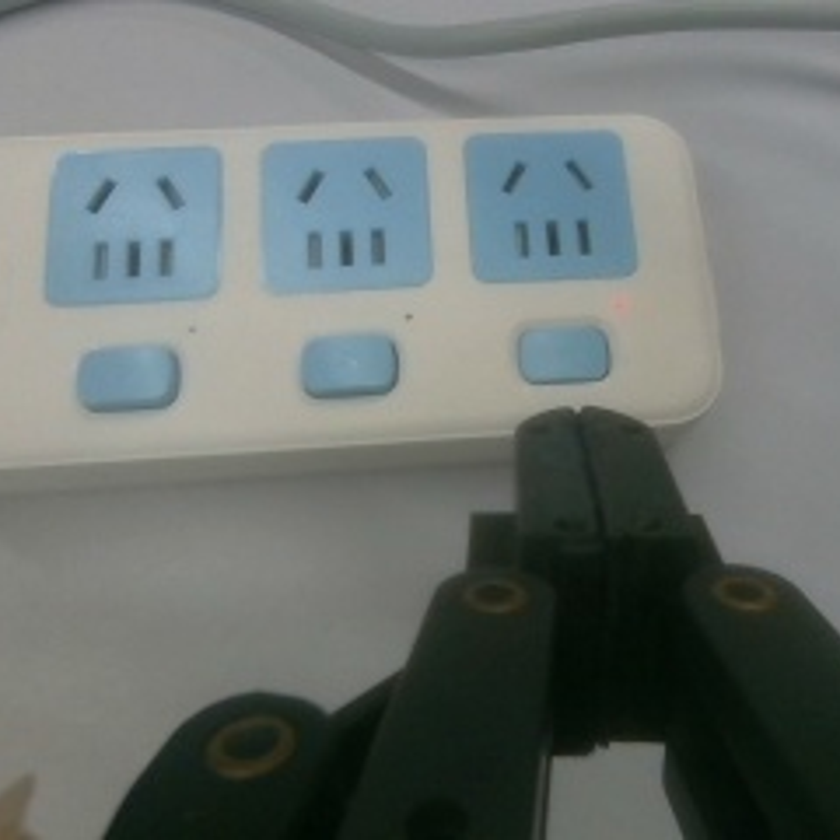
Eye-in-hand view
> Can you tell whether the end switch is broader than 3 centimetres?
No.
